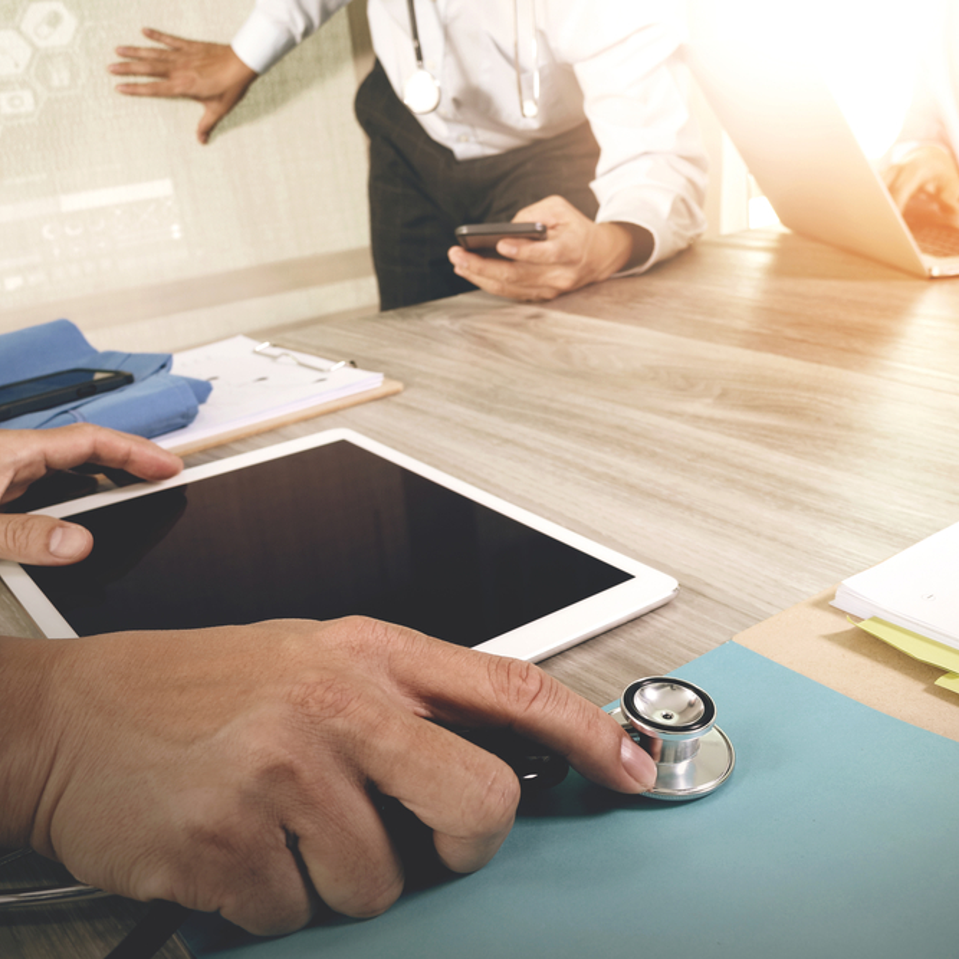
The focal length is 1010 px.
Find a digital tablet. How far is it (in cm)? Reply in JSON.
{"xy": [334, 557], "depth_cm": 43.3}
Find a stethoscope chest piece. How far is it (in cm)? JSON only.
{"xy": [676, 736], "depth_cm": 30.0}
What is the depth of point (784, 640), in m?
0.369
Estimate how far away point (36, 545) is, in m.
0.422
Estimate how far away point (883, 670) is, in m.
0.350
